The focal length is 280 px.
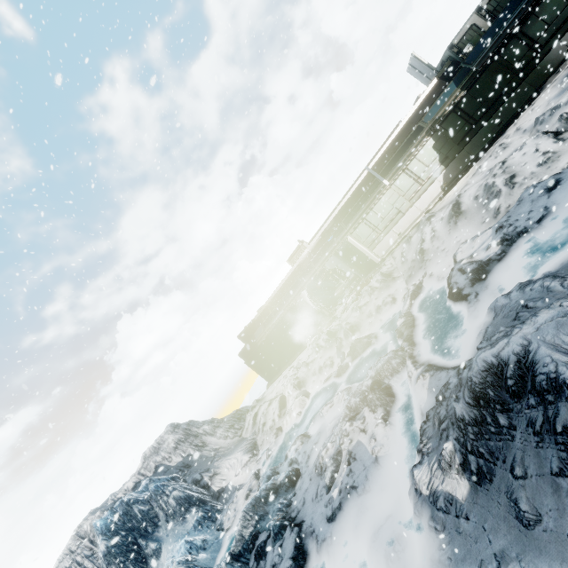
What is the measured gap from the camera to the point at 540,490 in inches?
143

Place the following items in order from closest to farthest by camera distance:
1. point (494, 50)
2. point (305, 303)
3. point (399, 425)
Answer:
point (399, 425)
point (494, 50)
point (305, 303)

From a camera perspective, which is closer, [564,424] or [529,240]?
[564,424]

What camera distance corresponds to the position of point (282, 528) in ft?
27.9

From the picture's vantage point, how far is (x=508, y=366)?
4.30m

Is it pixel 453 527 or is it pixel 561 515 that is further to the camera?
pixel 453 527

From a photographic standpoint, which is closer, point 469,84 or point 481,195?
point 481,195

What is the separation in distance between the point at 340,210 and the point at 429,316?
12183mm

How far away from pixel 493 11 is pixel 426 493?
863 inches

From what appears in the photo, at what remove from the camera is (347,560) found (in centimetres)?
646

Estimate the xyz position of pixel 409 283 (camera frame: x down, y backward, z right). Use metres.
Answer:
(-0.02, -14.18, 6.27)

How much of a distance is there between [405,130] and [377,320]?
12385 millimetres

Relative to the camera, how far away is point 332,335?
17609mm

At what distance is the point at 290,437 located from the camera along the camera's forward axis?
49.6 ft

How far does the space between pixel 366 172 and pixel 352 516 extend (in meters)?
19.2

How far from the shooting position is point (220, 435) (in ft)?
71.4

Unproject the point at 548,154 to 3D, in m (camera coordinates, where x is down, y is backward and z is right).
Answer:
(-4.56, -10.04, 9.33)

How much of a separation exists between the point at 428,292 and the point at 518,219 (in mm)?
4137

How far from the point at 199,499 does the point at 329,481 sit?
1205 centimetres

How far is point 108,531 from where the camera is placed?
16.2 metres

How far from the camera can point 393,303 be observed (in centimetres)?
1412

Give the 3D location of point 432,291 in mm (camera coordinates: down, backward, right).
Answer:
(318, -11969, 6265)

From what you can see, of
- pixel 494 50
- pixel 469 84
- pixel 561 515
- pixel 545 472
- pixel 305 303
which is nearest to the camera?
pixel 561 515
